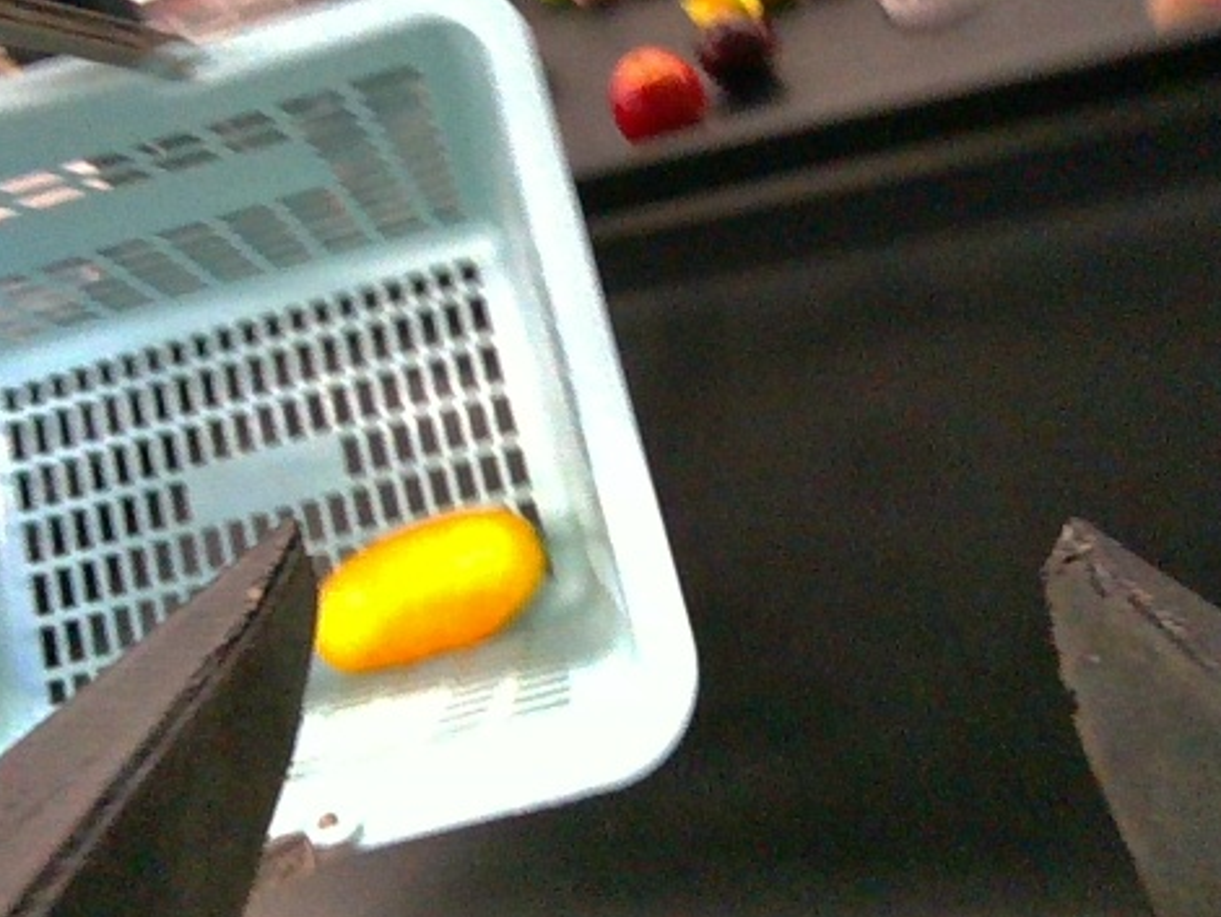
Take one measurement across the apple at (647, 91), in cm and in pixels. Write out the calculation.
Real span ~ 8.4 cm
Edge pixels: (612, 101), (697, 78)
Apparent span = sqrt((697 - 612)**2 + (101 - 78)**2) = 88 px
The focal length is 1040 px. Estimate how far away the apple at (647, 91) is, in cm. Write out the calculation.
Distance from the camera = focal length * real span / apparent span = 1040 * 8.4 / 88 = 99.3 cm
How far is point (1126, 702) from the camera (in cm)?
8.6
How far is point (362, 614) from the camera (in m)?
0.48
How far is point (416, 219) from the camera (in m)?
0.54
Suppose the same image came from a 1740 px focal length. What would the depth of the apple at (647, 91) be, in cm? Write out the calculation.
Distance from the camera = focal length * real span / apparent span = 1740 * 8.4 / 88 = 166.1 cm
